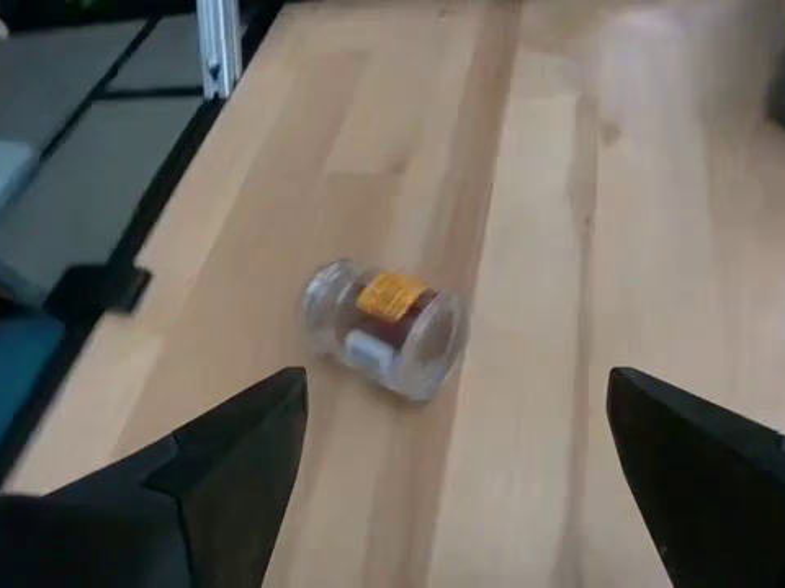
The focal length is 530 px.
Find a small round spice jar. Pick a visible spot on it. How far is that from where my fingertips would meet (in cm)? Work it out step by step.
Where the fingertips would meet: at (457, 384), depth ~ 10.9 cm
Small round spice jar: at (385, 324), depth ~ 18.2 cm
Ahead = object depth - fingertip depth = 18.2 - 10.9 = 7.3 cm
Right of the fingertips ~ -1.8 cm
Down from the fingertips ~ -0.8 cm
Total distance = sqrt(ahead**2 + right**2 + down**2) = sqrt(7.3**2 + (-1.8)**2 + (-0.8)**2) = 7.6 cm
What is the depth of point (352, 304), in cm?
19.0
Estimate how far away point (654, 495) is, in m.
0.09
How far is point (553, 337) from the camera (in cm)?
20.6
